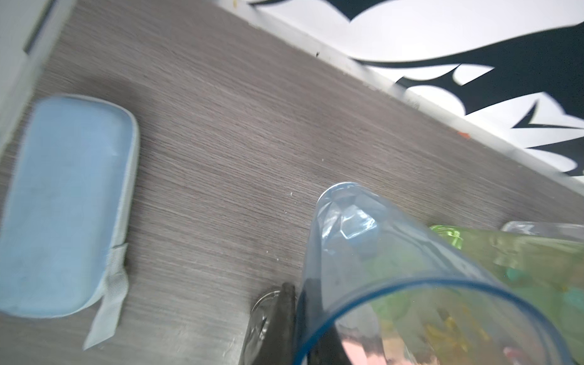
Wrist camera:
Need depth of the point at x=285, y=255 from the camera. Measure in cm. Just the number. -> 25.0
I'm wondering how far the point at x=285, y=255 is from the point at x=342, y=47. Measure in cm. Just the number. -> 26.1
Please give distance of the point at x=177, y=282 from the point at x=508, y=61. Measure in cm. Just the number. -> 41.5
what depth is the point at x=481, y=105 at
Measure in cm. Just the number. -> 28.0
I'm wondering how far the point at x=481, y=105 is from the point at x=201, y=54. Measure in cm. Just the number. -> 36.9
